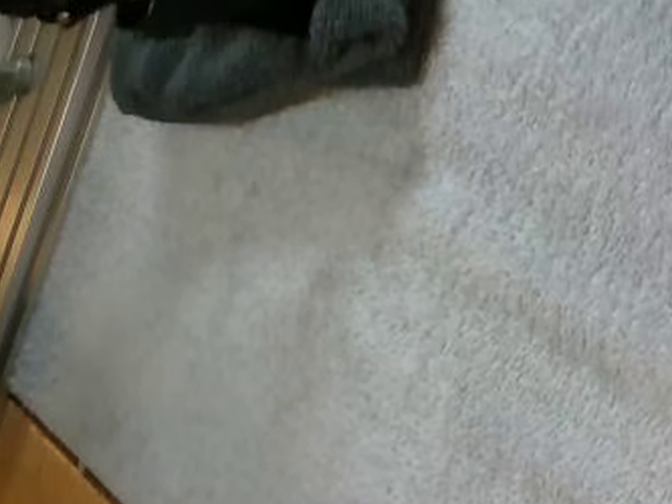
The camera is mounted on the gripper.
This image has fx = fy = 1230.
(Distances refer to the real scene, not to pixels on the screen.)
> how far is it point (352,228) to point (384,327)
distance from point (352,228) to point (384,327) is roughly 0.040m
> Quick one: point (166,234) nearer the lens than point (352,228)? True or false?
False
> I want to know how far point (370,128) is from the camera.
The distance between the camera and point (370,128) comes out to 0.422m.
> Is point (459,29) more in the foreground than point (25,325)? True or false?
True
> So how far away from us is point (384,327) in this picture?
From where the picture was taken, point (384,327) is about 0.400m away.
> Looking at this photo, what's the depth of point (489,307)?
The distance between the lens and point (489,307) is 0.367m.
